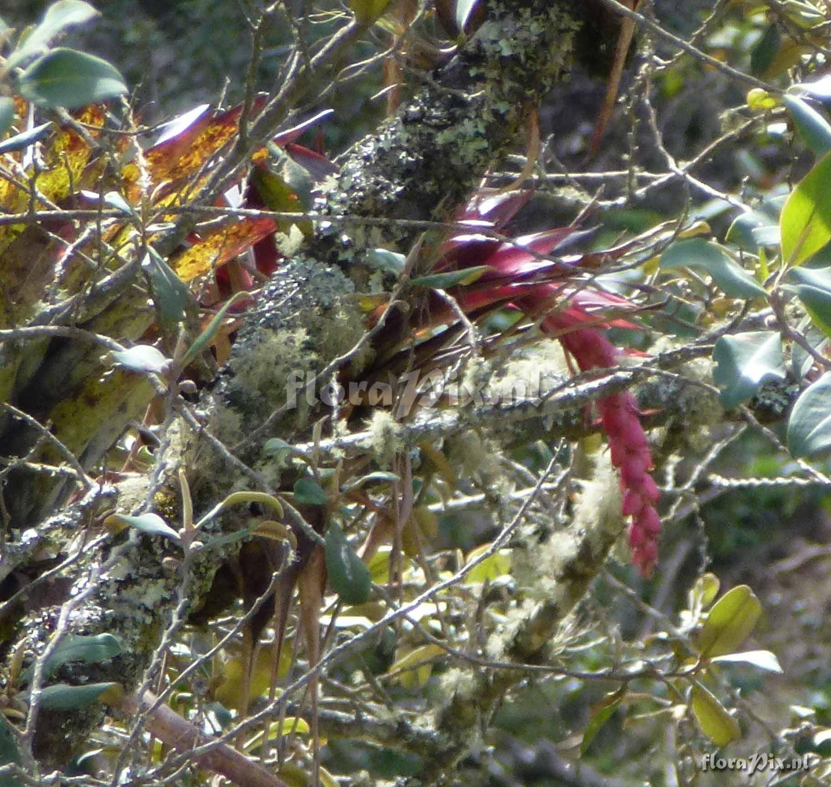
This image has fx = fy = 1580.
* **the green leaf seen at (712, 266)–the bromeliad plant seen at (557, 317) distance:** 7.3 inches
* **the bromeliad plant seen at (557, 317) observed depth:** 41.3 inches
* **closer to viewer the orange-tinged leaf seen at (189, 147) vs the green leaf seen at (712, 266):** The green leaf
* **the point at (813, 291) vs the point at (412, 410) farther:** The point at (412, 410)
* **distance from the orange-tinged leaf seen at (189, 147) to the point at (812, 230):** 16.8 inches
* **the point at (79, 369) camera depth:** 39.9 inches
